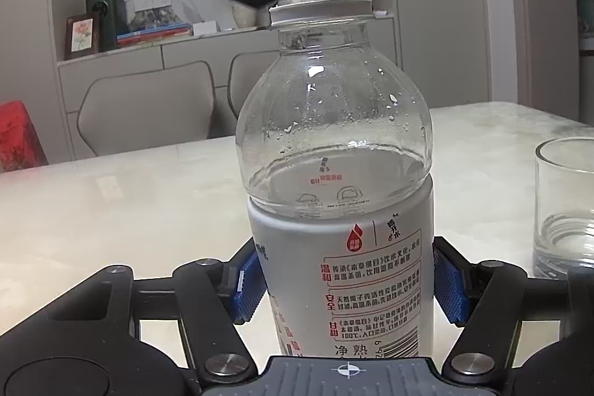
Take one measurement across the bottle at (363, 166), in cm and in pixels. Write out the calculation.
Real size ≈ 5.2 cm
Edges: (240, 168), (430, 165)
Size in pixels = √((430 - 240)² + (168 - 165)²) = 190 px
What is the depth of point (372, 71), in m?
0.11
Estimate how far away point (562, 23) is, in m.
1.34
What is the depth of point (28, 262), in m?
0.29
